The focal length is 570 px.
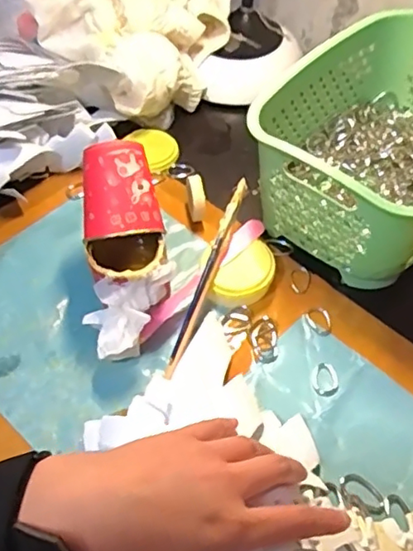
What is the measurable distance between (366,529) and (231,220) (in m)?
0.287

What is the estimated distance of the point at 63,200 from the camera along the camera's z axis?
2.010 feet

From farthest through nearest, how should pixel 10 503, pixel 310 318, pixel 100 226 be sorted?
pixel 310 318, pixel 100 226, pixel 10 503

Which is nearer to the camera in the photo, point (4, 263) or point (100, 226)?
point (100, 226)

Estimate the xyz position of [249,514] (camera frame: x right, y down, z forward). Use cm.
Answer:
(2.3, 12.9, 29.7)

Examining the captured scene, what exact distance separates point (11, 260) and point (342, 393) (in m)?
0.334

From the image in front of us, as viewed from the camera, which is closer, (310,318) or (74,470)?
(74,470)

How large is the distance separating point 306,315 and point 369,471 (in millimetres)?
151

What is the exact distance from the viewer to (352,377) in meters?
0.481

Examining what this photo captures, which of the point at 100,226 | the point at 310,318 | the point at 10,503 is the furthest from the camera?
the point at 310,318

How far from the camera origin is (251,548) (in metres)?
0.294

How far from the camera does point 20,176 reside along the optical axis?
62.1 centimetres

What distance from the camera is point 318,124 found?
0.626 meters

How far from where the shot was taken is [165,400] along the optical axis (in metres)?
0.426

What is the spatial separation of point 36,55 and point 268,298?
370 millimetres

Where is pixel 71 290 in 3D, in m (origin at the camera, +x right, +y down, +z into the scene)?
(-0.127, 0.017, 0.538)

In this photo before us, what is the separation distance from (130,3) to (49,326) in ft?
1.162

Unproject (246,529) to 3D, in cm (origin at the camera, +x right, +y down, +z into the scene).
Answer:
(2.1, 13.3, 28.8)

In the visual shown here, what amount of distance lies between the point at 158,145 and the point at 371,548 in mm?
464

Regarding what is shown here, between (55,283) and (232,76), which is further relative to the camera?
(232,76)

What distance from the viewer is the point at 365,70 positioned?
0.631 meters

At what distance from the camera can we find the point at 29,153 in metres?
0.594

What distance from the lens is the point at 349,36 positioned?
1.923 ft
